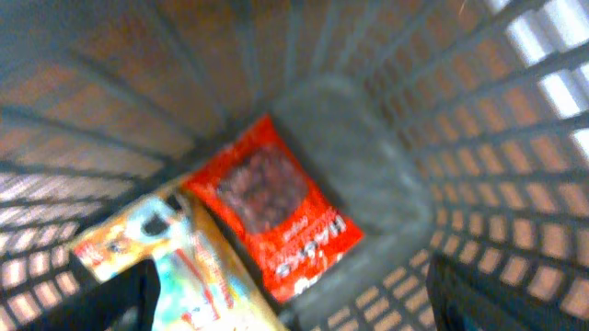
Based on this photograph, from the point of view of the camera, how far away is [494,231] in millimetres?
249

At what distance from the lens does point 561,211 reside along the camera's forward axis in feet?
0.629

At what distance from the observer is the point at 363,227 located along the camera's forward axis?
0.337 meters

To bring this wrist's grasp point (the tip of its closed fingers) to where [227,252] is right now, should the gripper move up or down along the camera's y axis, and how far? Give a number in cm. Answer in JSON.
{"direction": "down", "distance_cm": 5.5}

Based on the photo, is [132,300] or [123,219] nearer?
[132,300]

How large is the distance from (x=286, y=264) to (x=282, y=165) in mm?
103

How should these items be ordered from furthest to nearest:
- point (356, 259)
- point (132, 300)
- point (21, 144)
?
point (356, 259)
point (21, 144)
point (132, 300)

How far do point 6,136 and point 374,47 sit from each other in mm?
252

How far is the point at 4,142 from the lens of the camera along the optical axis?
0.135 metres

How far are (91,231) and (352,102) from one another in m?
0.298

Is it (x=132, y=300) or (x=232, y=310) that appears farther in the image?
(x=232, y=310)

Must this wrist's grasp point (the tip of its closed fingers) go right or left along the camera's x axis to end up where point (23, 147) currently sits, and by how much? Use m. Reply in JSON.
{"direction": "left", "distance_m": 0.133}

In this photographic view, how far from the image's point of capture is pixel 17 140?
0.457ft

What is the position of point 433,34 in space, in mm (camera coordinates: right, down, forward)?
(93, -90, 201)

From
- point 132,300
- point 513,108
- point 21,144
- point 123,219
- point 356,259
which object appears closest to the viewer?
point 132,300

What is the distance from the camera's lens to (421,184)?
13.33 inches

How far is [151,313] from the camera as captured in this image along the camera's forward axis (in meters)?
0.092

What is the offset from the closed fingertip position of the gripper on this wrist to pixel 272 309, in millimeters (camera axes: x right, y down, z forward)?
(-24, 121, 226)

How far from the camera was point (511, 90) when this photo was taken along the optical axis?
0.175 meters

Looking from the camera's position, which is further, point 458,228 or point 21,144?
point 458,228

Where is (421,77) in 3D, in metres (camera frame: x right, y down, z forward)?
(0.100, -0.071, 0.237)

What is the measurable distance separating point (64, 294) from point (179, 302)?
101mm

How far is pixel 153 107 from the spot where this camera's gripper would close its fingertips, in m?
0.142

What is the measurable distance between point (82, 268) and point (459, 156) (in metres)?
0.371

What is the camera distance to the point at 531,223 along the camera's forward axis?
21.4 cm

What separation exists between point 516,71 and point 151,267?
0.664 feet

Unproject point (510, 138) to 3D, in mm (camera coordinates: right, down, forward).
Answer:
(142, -19, 196)
